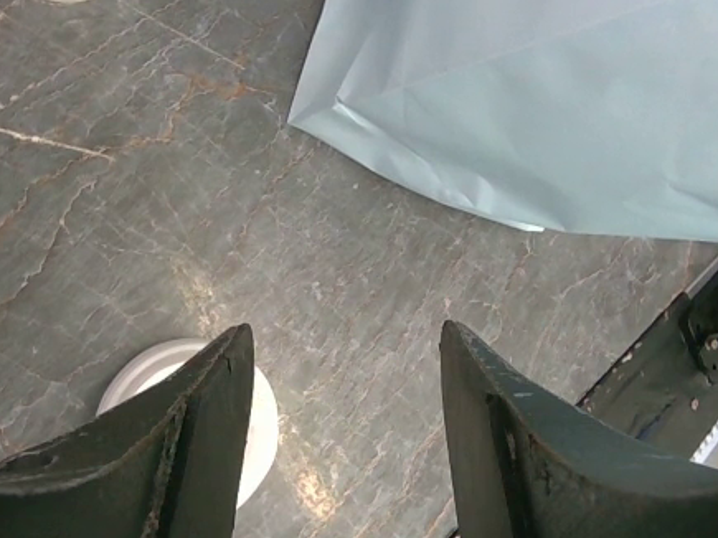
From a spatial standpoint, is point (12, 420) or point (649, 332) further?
point (649, 332)

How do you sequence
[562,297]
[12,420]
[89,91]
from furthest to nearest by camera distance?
[562,297]
[89,91]
[12,420]

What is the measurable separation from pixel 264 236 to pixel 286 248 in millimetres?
14

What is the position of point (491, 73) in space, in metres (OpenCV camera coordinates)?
(0.052, -0.077, 0.254)

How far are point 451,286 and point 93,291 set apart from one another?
21.8 cm

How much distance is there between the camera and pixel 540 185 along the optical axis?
320mm

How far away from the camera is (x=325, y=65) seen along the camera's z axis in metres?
0.342

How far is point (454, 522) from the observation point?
409 mm

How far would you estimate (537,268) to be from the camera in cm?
46.3

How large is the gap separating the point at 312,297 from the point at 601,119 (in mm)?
182

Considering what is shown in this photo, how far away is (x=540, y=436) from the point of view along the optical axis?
8.1cm

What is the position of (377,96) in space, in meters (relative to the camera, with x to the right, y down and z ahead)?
(0.008, -0.080, 0.299)

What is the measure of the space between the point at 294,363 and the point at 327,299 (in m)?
0.041

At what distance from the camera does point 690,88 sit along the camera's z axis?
0.220 metres

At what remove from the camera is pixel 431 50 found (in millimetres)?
271

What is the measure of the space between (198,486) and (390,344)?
0.300 meters

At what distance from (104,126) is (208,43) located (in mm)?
74

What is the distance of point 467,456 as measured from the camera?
0.113m

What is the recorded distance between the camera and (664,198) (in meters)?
0.284

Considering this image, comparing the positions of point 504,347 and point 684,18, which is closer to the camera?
point 684,18

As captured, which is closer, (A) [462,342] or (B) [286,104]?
(A) [462,342]

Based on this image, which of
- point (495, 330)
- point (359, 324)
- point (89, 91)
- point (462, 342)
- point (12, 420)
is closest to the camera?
point (462, 342)

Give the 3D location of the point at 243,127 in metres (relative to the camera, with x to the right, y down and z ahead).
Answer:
(-0.063, -0.077, 0.350)
